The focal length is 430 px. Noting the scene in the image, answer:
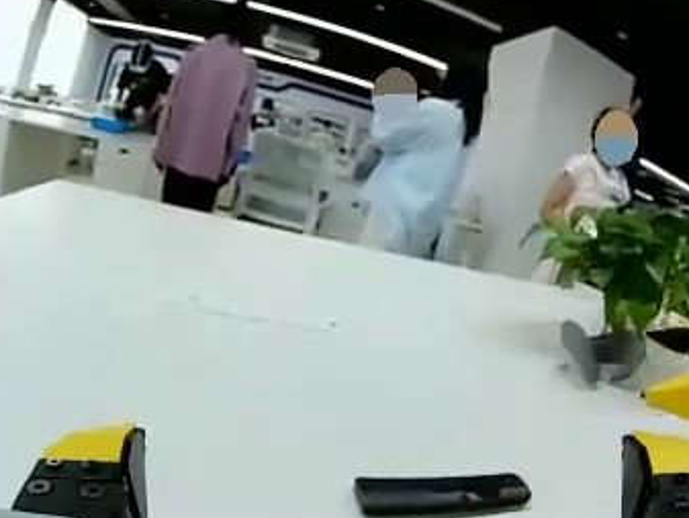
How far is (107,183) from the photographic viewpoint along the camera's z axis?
2.23m

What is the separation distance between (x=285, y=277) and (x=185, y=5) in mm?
4176

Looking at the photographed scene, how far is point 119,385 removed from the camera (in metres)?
0.34

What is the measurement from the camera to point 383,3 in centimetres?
305.5

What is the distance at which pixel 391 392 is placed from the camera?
47.5cm

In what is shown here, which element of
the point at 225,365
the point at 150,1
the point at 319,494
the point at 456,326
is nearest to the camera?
the point at 319,494

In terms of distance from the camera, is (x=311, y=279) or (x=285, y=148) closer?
(x=311, y=279)

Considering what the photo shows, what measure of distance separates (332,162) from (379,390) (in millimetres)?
2092

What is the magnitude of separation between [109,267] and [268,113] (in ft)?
13.40

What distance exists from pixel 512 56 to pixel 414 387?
10.008 feet

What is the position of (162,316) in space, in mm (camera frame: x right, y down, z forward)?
(-223, 73, 495)

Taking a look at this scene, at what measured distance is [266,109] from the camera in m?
4.34

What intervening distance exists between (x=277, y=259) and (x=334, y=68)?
3849 mm

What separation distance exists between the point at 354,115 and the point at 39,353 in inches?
160.55

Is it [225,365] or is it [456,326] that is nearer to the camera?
[225,365]

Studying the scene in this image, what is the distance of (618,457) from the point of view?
39.2cm

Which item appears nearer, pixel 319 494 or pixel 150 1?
pixel 319 494

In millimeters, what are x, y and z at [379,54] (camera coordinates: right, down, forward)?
(322, -2047, 3997)

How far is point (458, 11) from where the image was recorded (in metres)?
2.75

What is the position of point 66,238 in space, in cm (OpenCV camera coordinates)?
(-46.4, -2.1, 61.2)

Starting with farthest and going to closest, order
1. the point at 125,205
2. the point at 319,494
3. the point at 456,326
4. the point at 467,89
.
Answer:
the point at 467,89 → the point at 125,205 → the point at 456,326 → the point at 319,494

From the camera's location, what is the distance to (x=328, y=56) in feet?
13.59

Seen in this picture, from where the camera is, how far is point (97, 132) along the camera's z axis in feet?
7.36
